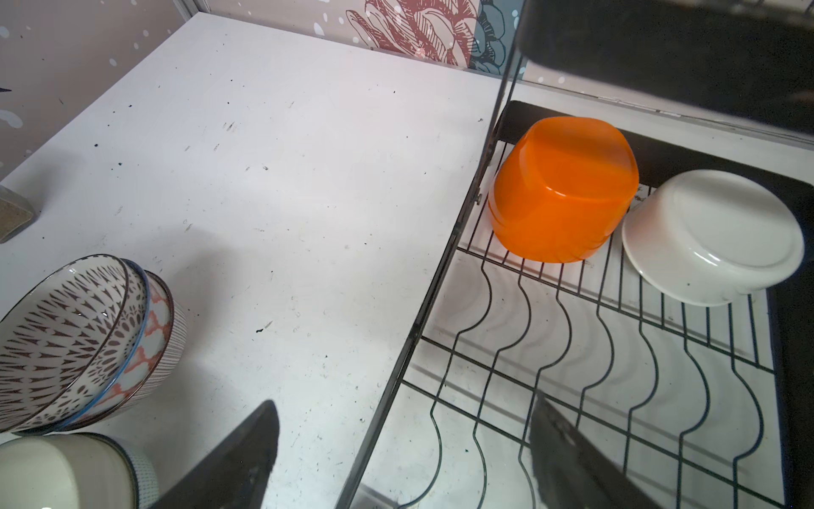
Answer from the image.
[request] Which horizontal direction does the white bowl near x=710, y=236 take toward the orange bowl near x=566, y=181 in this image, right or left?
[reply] left
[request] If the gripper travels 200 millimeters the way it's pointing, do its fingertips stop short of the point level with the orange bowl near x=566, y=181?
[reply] no
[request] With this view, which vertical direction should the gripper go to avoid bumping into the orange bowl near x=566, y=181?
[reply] down
